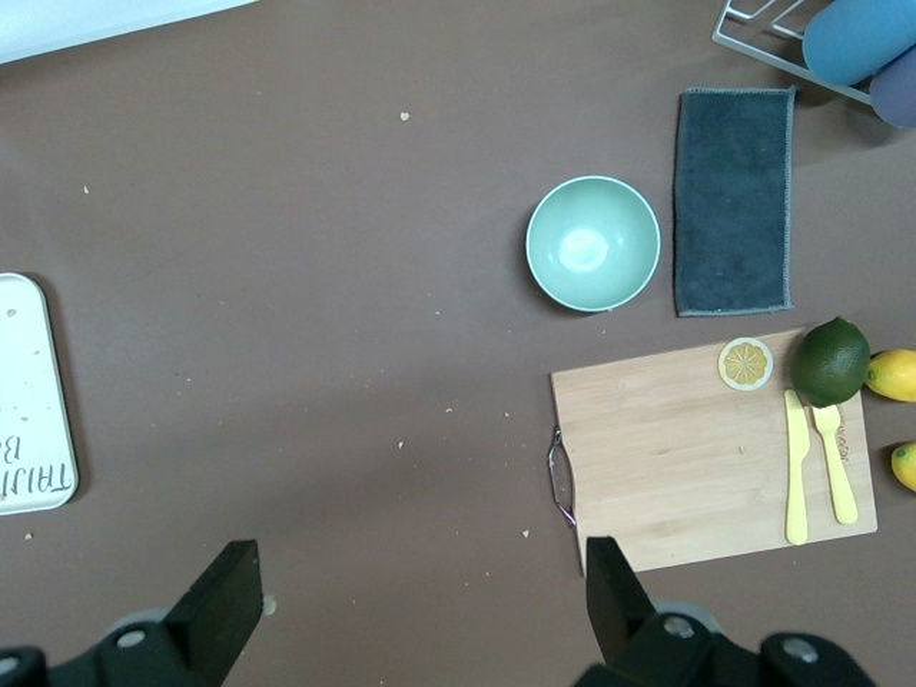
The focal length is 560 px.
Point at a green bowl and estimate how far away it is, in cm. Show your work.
Position in the image: (593, 244)
Endpoints: (593, 176), (593, 311)
Apparent span = 311 - 176 = 135 px
True span: about 13.5 cm
Distance = focal length * true span / apparent span = 560 * 13.5 / 135 = 56.0 cm
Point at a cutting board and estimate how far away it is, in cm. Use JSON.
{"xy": [679, 457], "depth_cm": 60.0}
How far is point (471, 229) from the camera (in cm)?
59.5
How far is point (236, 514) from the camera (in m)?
0.622
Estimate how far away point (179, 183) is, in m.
0.595
